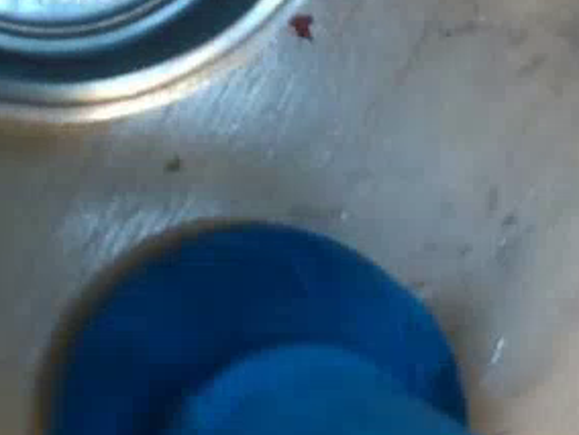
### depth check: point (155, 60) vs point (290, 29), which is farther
Point (290, 29)

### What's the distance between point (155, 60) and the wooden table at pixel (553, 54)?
6.6 cm

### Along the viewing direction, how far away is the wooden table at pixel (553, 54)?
16.5 cm

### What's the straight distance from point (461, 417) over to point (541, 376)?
1.8 cm

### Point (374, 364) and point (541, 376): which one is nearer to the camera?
Point (374, 364)

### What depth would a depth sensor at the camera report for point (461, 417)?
15.4 cm

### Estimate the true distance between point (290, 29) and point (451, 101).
2.3 cm

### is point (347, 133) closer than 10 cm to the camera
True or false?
False

